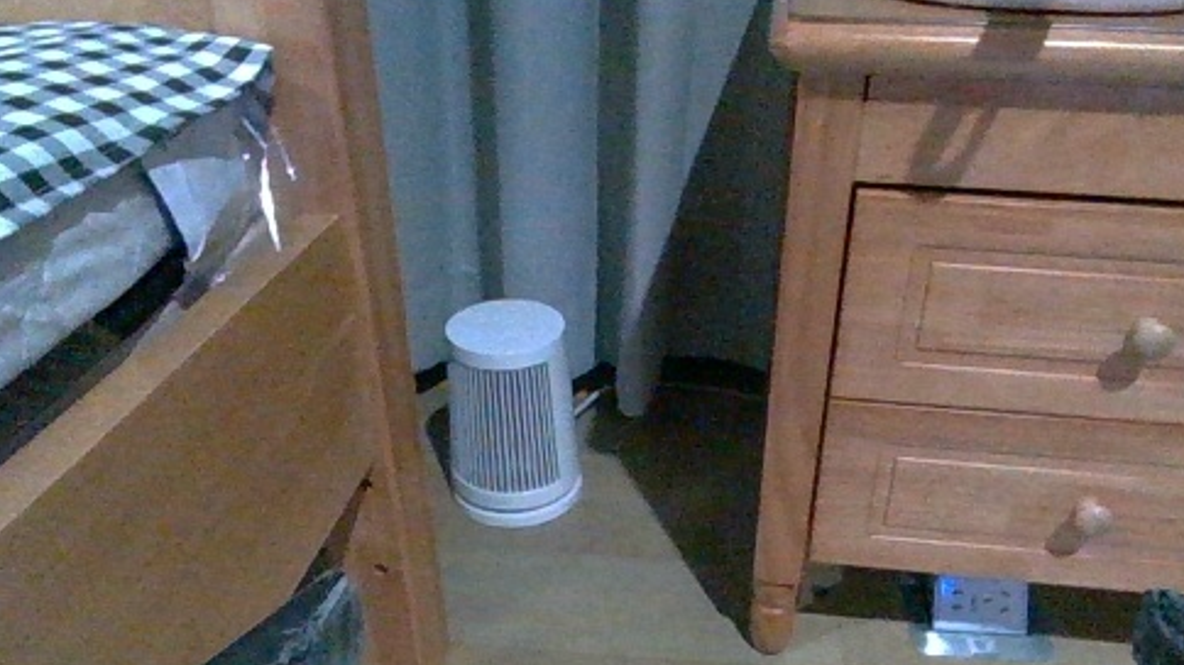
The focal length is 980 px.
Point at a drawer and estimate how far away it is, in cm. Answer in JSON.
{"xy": [1097, 311], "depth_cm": 60.4}
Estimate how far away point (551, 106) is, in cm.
89.0
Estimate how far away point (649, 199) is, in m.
0.919
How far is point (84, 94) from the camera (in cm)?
38.7
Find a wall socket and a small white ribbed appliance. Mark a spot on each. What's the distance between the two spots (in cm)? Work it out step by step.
Wall socket: pixel (967, 605), depth ≈ 82.0 cm
Small white ribbed appliance: pixel (517, 477), depth ≈ 94.8 cm
Offset in the image plane ≈ 40.9 cm
Depth offset = 94.8 - 82.0 = 12.8 cm
Distance = sqrt(offset in the image plane^2 + depth offset^2) = sqrt(40.9^2 + 12.8^2) = 42.9 cm
